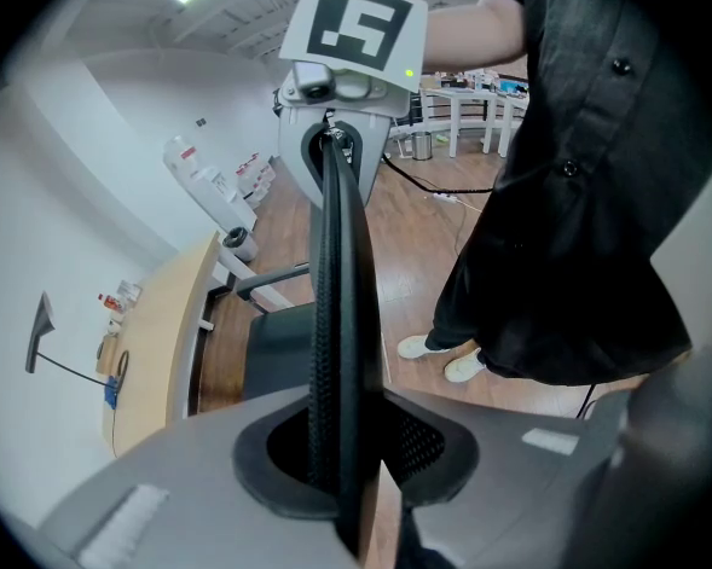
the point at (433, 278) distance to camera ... 3.7 feet.
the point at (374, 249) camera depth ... 4.5 feet.
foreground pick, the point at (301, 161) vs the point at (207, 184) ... The point at (301, 161).
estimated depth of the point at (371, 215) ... 5.2 feet.
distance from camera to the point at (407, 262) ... 4.1 feet.
